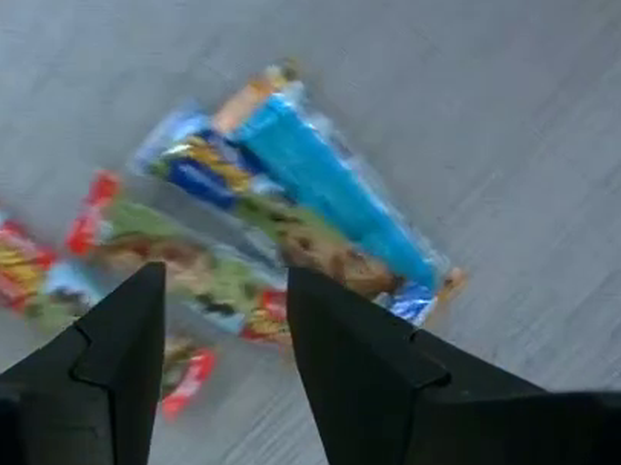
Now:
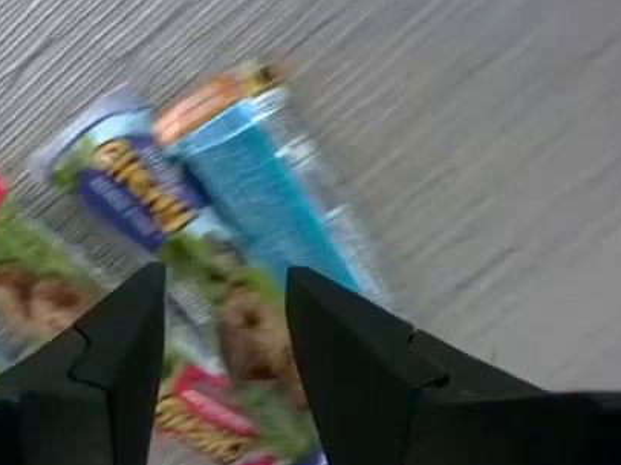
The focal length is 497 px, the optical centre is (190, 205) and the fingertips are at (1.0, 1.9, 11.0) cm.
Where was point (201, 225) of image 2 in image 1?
[258, 185]
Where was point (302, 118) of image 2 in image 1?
[315, 100]
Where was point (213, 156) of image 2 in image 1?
[258, 137]
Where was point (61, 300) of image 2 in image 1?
[169, 255]
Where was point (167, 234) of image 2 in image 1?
[237, 195]
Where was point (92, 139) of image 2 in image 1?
[171, 139]
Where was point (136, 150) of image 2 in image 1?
[203, 141]
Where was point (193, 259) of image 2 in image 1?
[258, 209]
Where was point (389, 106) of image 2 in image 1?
[377, 81]
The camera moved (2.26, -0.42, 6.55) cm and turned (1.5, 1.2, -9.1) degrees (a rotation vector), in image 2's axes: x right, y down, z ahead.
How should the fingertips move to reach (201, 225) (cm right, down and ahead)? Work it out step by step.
In image 1: (258, 185)
Lens distortion: small
With the camera's turn undone = (258, 185) rotated by (-1.5, -1.2, 9.1) degrees = (249, 208)
Parallax in x = 249 - 201 = 48 px
Pixels from centre = 249 - 190 = 59 px
Depth = (focal length * move right - pixels from centre * move ahead) / parallax = (497 * 2.26 - 59 * 6.55) / 48 = (1123.22 - 386.45) / 48 = 736.77 / 48 = 15.3 cm
Right of the camera = (x - centre x) * depth / focal length = (201 - 190) * 15.3 / 497 = 0.3 cm
Down from the camera = (y - centre y) * depth / focal length = (225 - 205) * 15.3 / 497 = 0.6 cm
Offset = (right, down, depth) - fingertips = (0.3, 0.6, 15.3) - (1.0, 1.9, 11.0) = (-0.7, -1.3, 4.3) cm
Between the fingers? no
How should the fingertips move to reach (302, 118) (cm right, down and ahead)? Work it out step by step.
In image 1: (315, 100)
Lens distortion: small
With the camera's turn undone = (315, 100) rotated by (-1.5, -1.2, 9.1) degrees = (317, 134)
Parallax in y = 134 - 118 = 16 px
Pixels from centre = 134 - 205 = -71 px
Depth = (focal length * move down - pixels from centre * move ahead) / parallax = (497 * (-0.42) - (-71) * 6.55) / 16 = (-208.74 - (-465.05)) / 16 = 256.31 / 16 = 16.0 cm
Right of the camera = (x - centre x) * depth / focal length = (302 - 190) * 16.0 / 497 = 3.6 cm
Down from the camera = (y - centre y) * depth / focal length = (118 - 205) * 16.0 / 497 = -2.8 cm
Offset = (right, down, depth) - fingertips = (3.6, -2.8, 16.0) - (1.0, 1.9, 11.0) = (2.6, -4.7, 5.0) cm
Between the fingers? no
